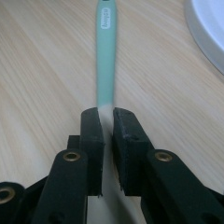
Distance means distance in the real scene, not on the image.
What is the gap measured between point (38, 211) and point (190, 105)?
10.6 centimetres

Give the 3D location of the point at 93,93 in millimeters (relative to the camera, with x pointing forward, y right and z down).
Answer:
(125, -12, -11)

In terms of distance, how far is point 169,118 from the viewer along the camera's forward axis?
12.2cm

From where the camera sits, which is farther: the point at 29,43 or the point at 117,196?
the point at 29,43

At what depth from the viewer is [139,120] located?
0.121 meters

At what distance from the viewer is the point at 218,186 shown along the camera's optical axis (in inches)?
4.16

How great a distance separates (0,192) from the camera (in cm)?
5.5

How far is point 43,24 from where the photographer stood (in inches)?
6.26

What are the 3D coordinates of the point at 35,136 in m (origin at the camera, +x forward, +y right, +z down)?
(0.114, -0.045, 0.014)

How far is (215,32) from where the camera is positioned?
0.139m

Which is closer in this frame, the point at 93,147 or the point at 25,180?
the point at 93,147

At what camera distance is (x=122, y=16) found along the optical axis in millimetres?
163

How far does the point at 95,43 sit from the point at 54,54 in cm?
3.1

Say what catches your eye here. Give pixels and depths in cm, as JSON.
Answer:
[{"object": "mint-green utensil", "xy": [105, 56], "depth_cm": 13.5}]

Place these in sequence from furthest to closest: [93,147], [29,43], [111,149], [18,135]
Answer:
[29,43] > [18,135] > [111,149] > [93,147]

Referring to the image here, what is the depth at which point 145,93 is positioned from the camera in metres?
0.130

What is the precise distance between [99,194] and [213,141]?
6.8cm

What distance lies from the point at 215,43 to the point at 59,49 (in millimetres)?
104
